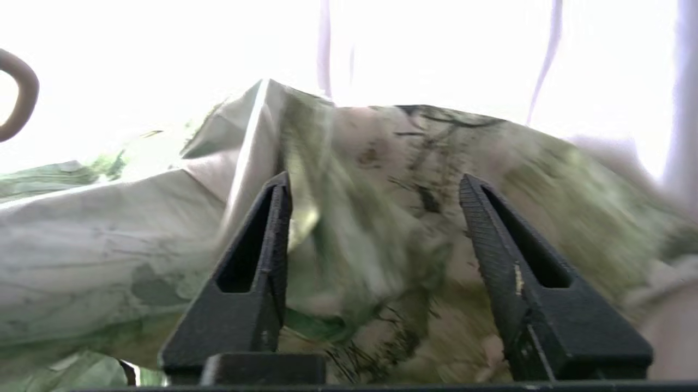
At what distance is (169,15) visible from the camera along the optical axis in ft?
1.127

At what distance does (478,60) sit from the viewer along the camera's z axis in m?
0.209

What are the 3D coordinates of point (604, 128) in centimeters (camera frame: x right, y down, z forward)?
(13.0, -3.5, 17.7)

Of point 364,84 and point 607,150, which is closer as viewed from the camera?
point 607,150

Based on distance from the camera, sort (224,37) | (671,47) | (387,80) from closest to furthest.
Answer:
(671,47) < (387,80) < (224,37)

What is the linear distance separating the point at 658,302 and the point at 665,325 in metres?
0.013

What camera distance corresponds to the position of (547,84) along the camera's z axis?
19.1 centimetres

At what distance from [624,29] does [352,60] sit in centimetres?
15.8

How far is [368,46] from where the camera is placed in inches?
9.61

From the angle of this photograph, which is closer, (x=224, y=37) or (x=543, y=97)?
(x=543, y=97)

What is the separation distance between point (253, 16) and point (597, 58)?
0.250 metres

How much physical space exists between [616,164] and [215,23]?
32.4cm

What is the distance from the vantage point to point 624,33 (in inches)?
6.82

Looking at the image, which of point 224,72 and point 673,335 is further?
point 224,72

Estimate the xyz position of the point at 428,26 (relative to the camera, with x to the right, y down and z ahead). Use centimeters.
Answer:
(5.0, -10.8, 22.1)

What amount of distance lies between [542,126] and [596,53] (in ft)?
0.138

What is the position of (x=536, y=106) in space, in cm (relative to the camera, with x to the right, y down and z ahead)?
(10.6, -5.1, 19.8)

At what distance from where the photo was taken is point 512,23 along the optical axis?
0.197 meters

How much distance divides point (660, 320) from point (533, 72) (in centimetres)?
14.8

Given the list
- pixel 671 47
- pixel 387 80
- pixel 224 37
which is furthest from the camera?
pixel 224 37

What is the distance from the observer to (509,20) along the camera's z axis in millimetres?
198

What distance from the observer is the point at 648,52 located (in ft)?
0.558

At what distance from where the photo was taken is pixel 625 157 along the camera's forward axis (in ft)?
0.573
